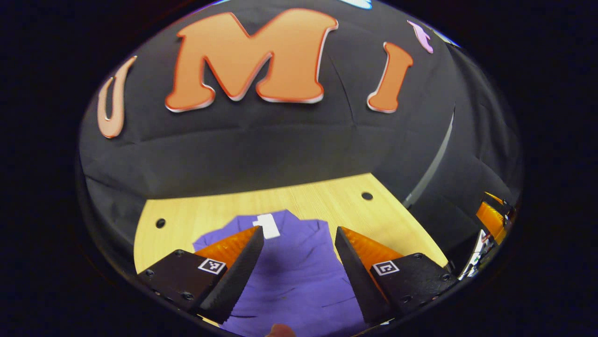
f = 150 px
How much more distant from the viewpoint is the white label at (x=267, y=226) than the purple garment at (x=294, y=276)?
0.145 metres.

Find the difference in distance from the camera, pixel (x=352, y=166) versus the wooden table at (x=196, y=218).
0.130 metres.

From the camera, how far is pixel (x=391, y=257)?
0.076 metres.

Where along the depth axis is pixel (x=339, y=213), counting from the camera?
0.504 metres.

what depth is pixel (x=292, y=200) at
0.558 metres.

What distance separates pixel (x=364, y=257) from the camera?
0.083 metres.

